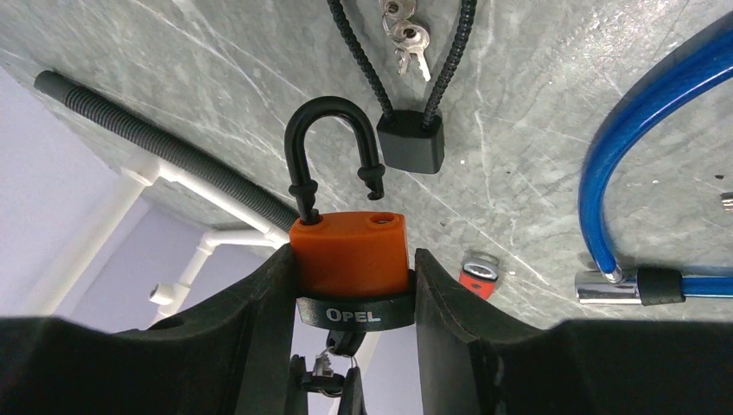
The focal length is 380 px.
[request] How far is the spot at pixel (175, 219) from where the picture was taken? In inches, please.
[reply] About 34.6 in.
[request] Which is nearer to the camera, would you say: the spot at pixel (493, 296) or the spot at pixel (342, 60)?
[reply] The spot at pixel (342, 60).
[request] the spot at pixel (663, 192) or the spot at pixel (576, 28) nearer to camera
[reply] The spot at pixel (576, 28).
